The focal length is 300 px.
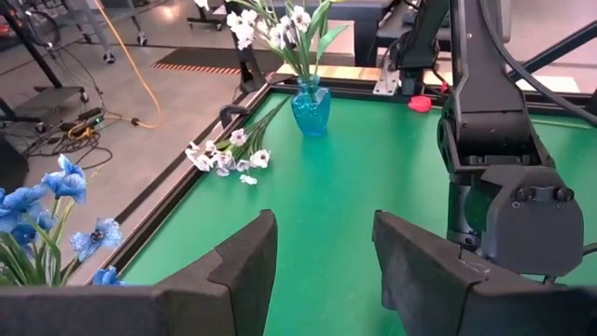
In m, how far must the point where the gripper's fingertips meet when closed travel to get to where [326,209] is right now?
0.405

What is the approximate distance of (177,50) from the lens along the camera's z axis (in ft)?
11.556

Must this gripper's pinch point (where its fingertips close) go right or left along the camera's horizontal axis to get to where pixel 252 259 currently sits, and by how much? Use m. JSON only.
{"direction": "left", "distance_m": 0.021}

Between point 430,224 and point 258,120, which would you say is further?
point 258,120

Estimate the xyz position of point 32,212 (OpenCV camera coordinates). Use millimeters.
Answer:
(-189, 29, 210)

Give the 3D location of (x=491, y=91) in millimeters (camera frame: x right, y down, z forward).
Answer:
(178, -75, 280)

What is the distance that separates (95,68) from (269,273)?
422.1 cm

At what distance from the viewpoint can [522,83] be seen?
68.9 centimetres

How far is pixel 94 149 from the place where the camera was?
2.249m

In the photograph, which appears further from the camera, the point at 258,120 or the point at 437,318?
the point at 258,120

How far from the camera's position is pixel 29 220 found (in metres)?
0.209

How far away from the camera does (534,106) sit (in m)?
0.621

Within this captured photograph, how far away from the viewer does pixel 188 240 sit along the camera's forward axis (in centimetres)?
50.0

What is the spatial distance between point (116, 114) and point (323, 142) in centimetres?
260.1

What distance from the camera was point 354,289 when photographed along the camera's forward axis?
40.3 centimetres

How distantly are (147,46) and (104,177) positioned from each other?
8.122 ft

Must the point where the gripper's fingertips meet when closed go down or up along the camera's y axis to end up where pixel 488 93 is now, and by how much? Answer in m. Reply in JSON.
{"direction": "up", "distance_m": 0.091}

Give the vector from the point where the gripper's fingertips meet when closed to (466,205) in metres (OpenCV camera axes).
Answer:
(0.126, 0.010, 0.138)

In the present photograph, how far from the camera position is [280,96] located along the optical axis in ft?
2.655

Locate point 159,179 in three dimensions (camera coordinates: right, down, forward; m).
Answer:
(-0.905, 0.056, 1.916)

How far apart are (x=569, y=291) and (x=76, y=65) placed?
4437 millimetres

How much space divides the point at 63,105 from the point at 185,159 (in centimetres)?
167.8

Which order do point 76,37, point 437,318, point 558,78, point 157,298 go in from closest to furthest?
point 157,298, point 437,318, point 558,78, point 76,37

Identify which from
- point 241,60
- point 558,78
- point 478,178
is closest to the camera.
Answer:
point 478,178

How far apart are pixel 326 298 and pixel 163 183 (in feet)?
5.718

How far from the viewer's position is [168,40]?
3804 mm
